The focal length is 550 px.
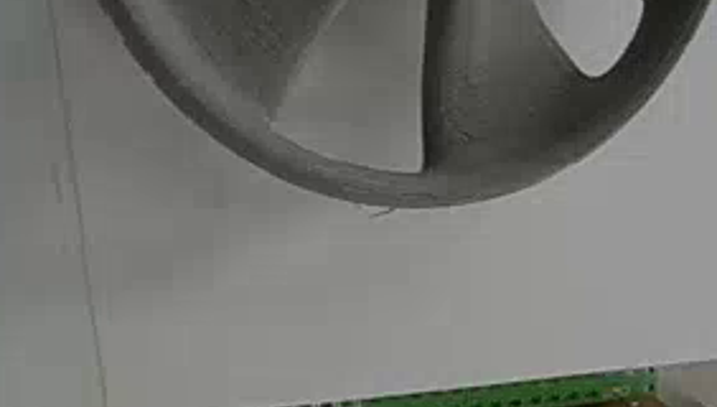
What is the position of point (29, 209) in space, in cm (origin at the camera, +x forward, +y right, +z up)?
(31.2, -19.5, -0.4)

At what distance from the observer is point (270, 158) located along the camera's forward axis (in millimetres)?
207

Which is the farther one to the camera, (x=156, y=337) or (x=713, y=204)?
(x=713, y=204)

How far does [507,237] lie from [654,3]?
0.508 feet

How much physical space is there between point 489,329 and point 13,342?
0.299 metres

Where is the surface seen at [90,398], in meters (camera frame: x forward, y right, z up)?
(0.337, -0.169, -0.122)

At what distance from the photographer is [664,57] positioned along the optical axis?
0.249m

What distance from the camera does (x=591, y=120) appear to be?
0.251m

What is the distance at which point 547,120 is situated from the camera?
253 millimetres

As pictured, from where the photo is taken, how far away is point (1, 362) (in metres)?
0.325

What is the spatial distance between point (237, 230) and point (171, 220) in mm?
40

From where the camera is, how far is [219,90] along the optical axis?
0.208 metres

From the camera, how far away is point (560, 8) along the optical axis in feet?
1.101

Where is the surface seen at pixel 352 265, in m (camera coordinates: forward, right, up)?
(0.346, -0.005, -0.039)

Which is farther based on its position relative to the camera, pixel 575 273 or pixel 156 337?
pixel 575 273

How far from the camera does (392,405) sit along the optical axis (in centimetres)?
133.5

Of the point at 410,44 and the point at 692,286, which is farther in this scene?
the point at 692,286

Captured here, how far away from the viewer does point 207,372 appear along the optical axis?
34.5 cm

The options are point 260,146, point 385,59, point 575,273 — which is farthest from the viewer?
point 575,273

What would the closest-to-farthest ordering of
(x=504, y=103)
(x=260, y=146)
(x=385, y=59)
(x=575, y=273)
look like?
(x=260, y=146)
(x=504, y=103)
(x=385, y=59)
(x=575, y=273)

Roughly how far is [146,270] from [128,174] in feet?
0.197

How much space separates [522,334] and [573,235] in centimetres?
7.3

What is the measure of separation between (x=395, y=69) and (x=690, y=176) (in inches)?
8.09
